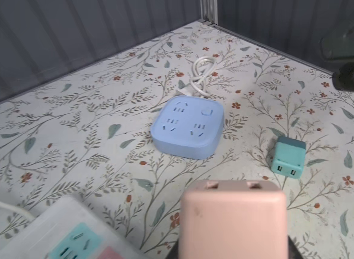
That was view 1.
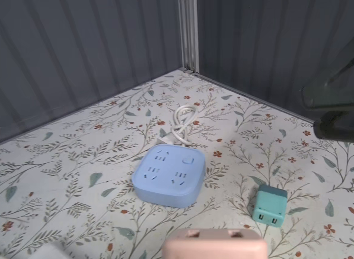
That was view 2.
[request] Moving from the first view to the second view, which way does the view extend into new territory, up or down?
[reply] Up.
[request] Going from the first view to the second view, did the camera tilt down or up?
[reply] Up.
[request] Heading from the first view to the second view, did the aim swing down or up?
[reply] Up.
